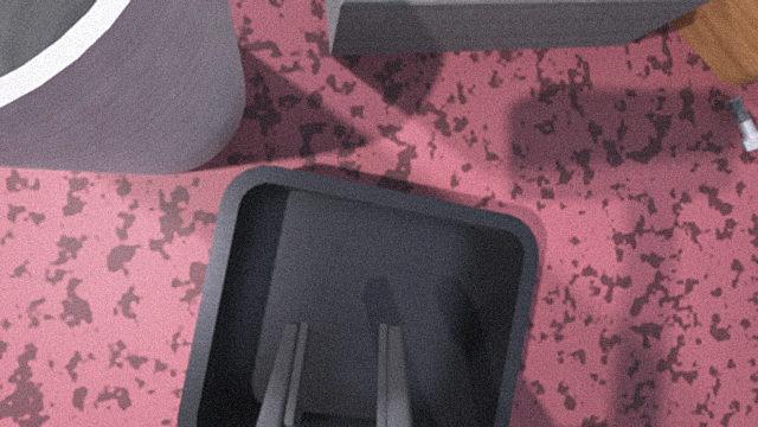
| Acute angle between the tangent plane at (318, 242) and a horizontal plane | 0° |
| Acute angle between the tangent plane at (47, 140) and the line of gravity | 3° |
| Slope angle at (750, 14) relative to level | 90° |
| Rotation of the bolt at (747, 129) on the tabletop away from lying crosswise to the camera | 59° |
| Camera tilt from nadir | 10° |
